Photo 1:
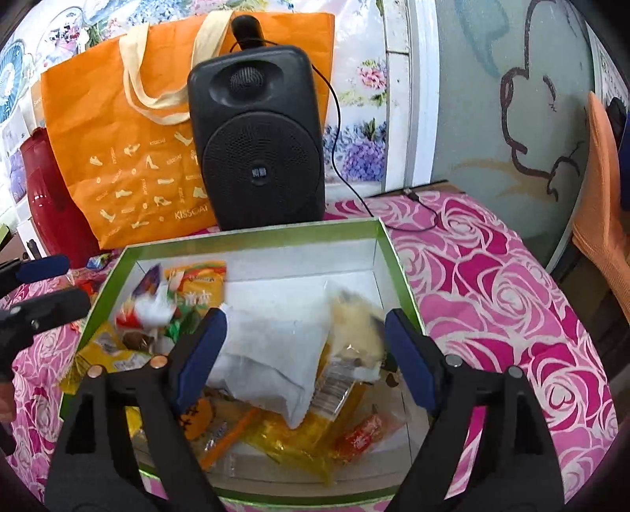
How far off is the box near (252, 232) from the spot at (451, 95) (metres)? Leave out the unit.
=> 0.391
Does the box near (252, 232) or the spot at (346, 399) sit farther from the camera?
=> box near (252, 232)
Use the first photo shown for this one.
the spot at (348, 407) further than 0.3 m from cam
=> nope
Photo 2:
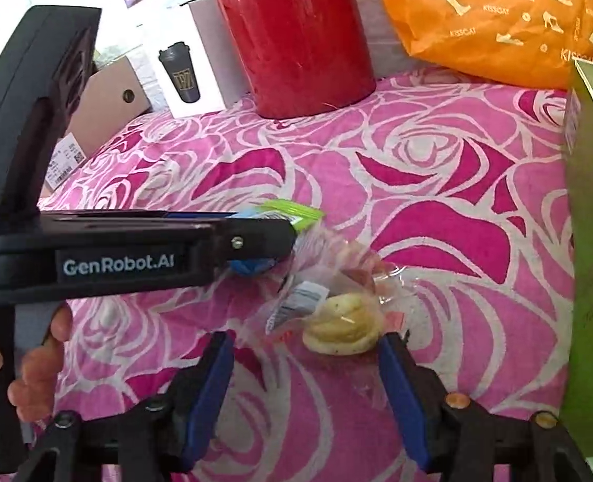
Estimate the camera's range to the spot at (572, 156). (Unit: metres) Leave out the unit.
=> 0.145
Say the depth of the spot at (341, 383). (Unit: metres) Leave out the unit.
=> 0.121
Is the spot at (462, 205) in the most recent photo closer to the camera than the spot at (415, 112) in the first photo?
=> yep
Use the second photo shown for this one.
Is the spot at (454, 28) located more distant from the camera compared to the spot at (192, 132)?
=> nope
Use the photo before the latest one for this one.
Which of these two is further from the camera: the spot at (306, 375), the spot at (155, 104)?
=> spot at (155, 104)
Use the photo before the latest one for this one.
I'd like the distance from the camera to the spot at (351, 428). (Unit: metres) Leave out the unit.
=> 0.130
